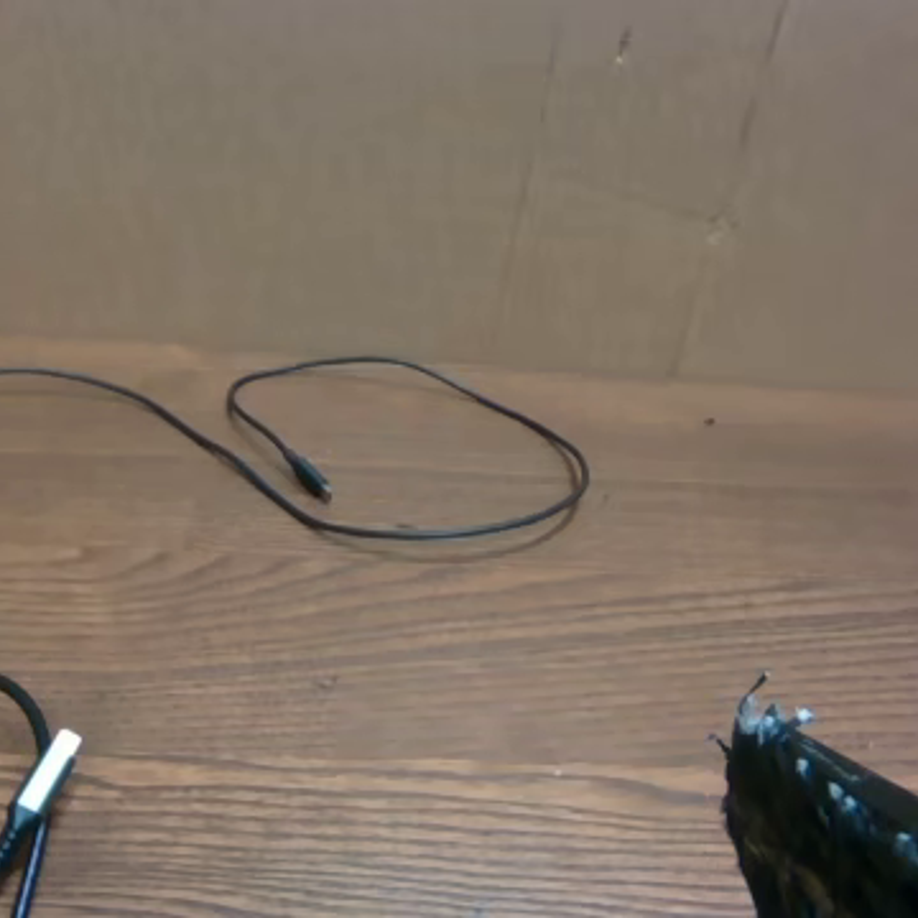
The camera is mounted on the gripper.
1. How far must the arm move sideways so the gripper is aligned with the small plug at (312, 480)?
1.5 centimeters to the left
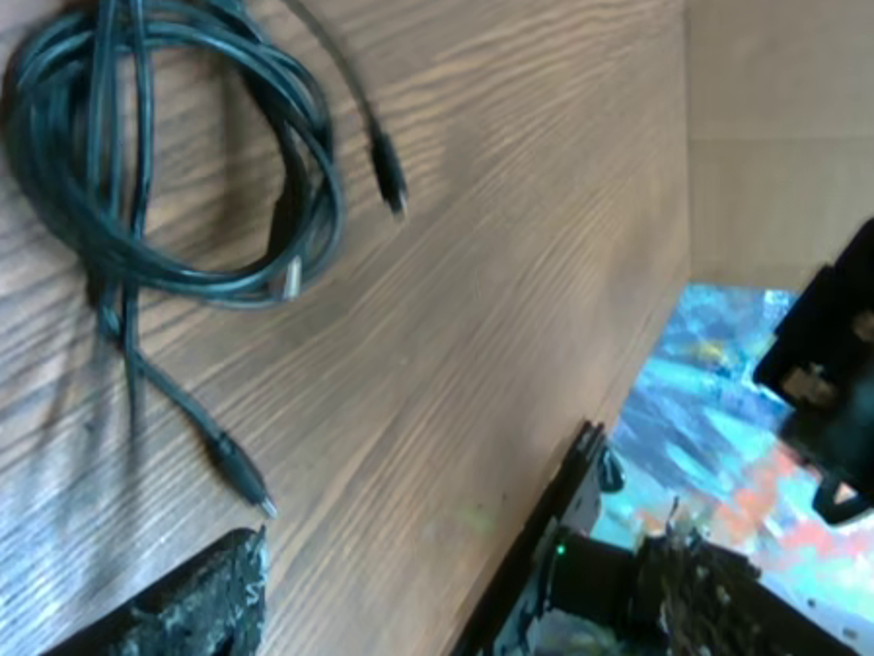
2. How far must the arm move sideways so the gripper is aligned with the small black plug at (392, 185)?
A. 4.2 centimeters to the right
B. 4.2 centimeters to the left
B. 4.2 centimeters to the left
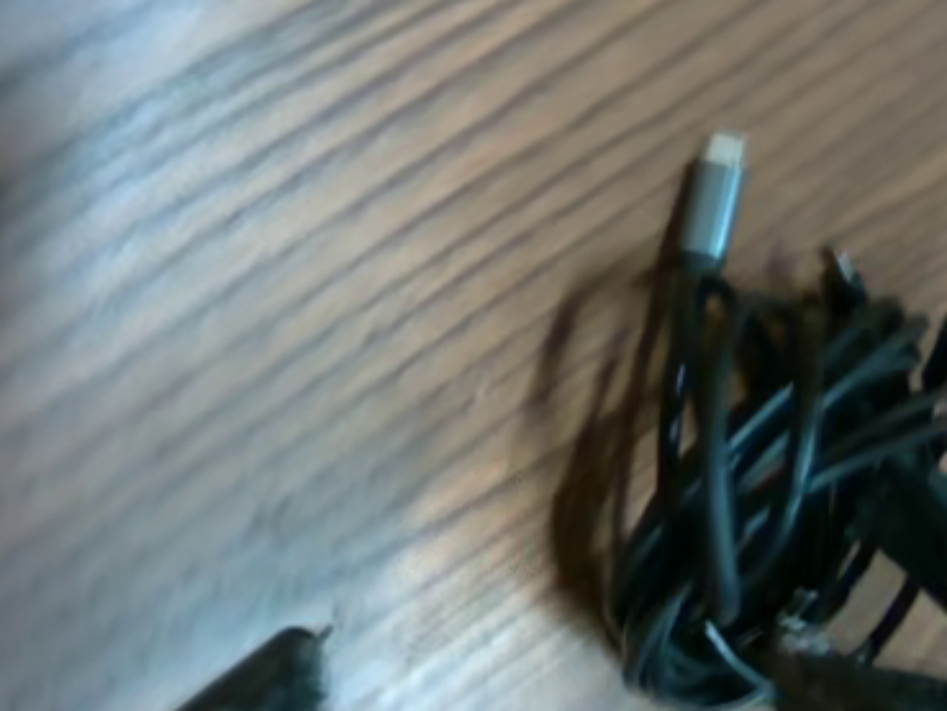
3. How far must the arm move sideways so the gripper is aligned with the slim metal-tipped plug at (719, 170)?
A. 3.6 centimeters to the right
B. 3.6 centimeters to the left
A. 3.6 centimeters to the right
